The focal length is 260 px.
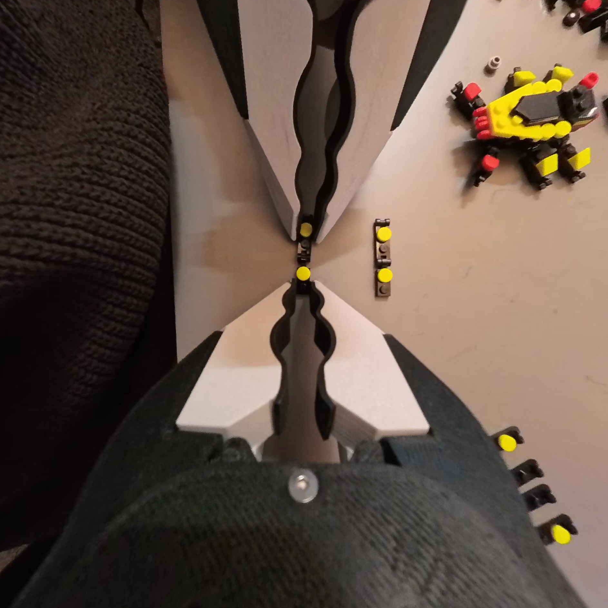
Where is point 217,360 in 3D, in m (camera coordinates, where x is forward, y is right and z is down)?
(0.082, -0.027, 0.018)

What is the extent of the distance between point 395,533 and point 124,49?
214 mm

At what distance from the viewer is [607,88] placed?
0.531ft

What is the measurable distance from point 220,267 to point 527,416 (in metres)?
0.201

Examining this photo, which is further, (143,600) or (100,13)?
(100,13)

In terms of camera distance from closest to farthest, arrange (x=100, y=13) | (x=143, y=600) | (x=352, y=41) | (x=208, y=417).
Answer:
1. (x=143, y=600)
2. (x=208, y=417)
3. (x=352, y=41)
4. (x=100, y=13)

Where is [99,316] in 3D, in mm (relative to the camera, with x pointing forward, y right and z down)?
(116, -92, 6)

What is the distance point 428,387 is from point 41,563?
300 millimetres

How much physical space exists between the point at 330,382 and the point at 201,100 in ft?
0.620

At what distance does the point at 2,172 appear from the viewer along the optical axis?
3.41 inches

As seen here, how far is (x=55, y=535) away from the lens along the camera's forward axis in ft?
0.644

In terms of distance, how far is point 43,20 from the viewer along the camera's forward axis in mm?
108

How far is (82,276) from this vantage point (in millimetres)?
103

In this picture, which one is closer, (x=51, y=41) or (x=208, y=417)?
(x=208, y=417)

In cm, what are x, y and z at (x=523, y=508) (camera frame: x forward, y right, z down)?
(5.0, 4.2, 4.0)

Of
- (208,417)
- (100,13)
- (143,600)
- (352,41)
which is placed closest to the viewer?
(143,600)

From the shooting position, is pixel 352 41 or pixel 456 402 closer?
pixel 456 402

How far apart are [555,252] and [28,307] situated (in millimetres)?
260

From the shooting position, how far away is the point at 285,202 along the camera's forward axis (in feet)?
0.427

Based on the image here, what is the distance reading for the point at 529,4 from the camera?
0.165 meters

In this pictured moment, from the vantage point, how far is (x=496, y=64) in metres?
0.158

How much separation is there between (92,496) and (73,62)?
16.4cm

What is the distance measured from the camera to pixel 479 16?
0.165 m
